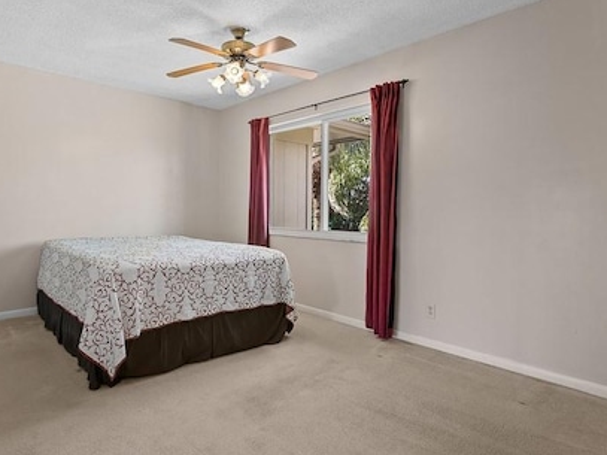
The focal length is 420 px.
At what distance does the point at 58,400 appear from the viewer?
7.54 ft

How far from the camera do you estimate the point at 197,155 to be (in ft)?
17.9

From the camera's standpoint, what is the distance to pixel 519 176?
9.94ft

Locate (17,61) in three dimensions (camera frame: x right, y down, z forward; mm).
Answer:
(-2741, -1583, 3738)

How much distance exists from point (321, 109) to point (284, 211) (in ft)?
4.25

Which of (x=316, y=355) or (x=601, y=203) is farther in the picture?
(x=316, y=355)

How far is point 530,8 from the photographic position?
2.93 meters

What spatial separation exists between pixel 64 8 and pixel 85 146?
6.22ft

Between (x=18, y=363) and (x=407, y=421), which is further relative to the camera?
(x=18, y=363)

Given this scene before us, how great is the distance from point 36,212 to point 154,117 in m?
1.76

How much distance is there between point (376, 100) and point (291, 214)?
173 cm

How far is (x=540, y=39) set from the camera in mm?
2903

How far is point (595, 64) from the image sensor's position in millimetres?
2691

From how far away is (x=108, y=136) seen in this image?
454 cm

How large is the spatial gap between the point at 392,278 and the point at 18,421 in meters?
2.81

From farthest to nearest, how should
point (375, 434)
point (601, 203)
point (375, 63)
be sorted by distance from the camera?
point (375, 63) → point (601, 203) → point (375, 434)

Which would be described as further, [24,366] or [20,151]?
[20,151]

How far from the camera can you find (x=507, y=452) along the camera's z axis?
6.72ft

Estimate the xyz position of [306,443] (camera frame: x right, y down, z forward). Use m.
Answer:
(0.00, 1.02, 2.03)

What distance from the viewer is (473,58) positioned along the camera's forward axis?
3.23 meters

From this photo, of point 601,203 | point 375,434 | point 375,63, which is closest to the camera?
point 375,434

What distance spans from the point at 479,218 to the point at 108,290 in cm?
265

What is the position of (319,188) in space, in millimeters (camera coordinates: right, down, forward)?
(158, -427, 4582)
